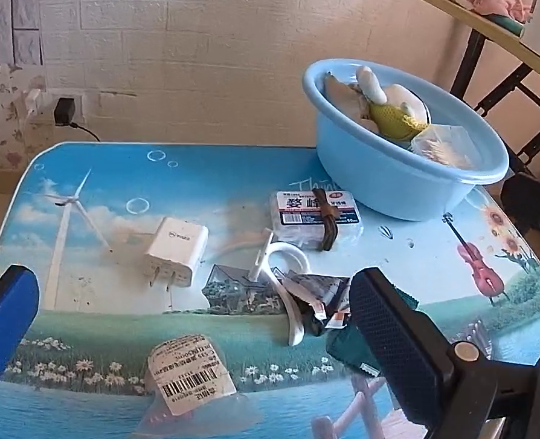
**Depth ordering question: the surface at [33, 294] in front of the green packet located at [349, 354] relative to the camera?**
Yes

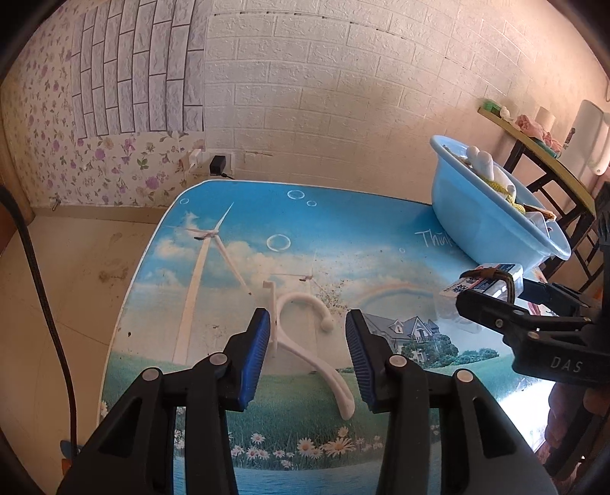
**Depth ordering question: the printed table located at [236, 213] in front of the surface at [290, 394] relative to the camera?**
No

